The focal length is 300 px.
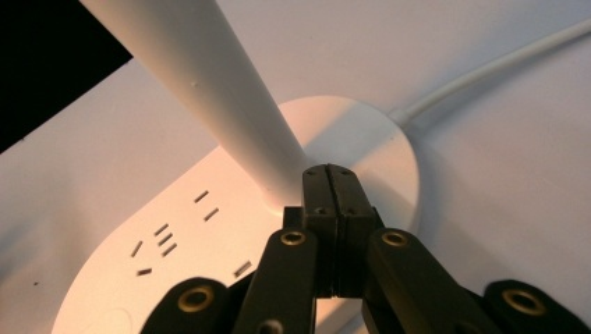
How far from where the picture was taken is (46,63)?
32.4 centimetres

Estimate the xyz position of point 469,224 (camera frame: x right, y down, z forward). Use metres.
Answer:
(0.073, 0.024, 0.126)

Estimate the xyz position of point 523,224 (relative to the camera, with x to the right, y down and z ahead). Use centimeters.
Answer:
(9.0, 2.3, 11.9)

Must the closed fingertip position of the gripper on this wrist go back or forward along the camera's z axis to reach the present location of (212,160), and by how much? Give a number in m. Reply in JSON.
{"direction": "forward", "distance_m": 0.043}

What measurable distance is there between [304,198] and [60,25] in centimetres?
37.3

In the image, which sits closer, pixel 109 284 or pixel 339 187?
pixel 339 187

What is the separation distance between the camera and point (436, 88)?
16.8cm

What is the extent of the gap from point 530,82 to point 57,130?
1.256ft

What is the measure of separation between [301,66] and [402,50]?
0.227ft

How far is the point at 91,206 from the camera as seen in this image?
220mm

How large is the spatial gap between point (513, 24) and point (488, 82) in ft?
0.152

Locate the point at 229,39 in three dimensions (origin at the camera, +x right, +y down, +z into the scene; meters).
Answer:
(-0.015, -0.030, 0.071)

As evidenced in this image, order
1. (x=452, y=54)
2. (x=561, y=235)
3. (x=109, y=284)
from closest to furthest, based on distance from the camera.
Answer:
(x=561, y=235)
(x=109, y=284)
(x=452, y=54)

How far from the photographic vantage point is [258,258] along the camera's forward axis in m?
0.117

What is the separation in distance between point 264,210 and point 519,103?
0.133m

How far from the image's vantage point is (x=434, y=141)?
0.152 metres

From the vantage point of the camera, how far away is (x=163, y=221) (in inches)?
5.72

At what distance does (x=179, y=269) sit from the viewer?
128mm

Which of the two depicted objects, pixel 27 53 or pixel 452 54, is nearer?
pixel 452 54

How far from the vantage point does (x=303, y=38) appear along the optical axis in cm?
23.7

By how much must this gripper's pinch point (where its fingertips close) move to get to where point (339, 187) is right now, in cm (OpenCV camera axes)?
(0.4, -0.1, -2.7)

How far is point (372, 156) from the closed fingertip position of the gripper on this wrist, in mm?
28

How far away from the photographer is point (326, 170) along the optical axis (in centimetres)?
9.9

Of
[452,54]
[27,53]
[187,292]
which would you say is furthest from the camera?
[27,53]

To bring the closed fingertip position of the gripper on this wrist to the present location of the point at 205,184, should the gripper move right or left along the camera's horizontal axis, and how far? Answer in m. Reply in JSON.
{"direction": "left", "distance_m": 0.053}

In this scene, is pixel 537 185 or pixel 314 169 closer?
pixel 314 169

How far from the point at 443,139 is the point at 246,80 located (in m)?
0.113
